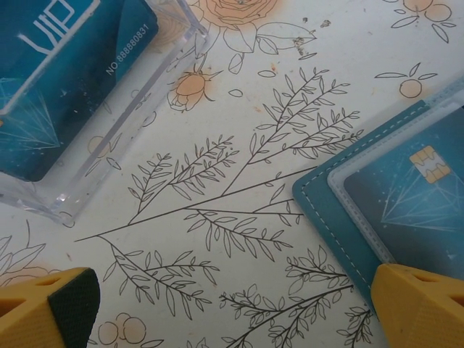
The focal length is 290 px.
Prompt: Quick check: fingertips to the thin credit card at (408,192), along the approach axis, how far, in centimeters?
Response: 1.4 centimetres.

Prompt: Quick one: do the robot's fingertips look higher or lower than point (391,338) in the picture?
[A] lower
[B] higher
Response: B

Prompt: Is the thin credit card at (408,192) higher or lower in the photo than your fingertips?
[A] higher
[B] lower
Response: A

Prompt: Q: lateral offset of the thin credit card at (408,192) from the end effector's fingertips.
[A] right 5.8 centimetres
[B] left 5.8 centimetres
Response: A

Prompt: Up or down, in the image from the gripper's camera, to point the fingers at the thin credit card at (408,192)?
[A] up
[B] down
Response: A

